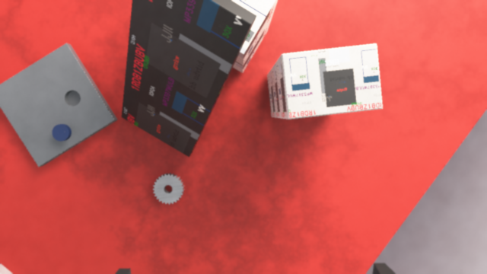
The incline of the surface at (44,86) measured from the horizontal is 0°.
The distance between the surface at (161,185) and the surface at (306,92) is 224 mm.
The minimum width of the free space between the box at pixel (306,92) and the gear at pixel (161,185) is 120 mm.
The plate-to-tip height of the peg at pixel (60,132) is 7 mm.
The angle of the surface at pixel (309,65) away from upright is 90°.
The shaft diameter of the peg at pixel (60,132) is 18 mm.
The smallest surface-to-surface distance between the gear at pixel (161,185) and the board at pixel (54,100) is 77 mm.
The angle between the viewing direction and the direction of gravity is 3°.
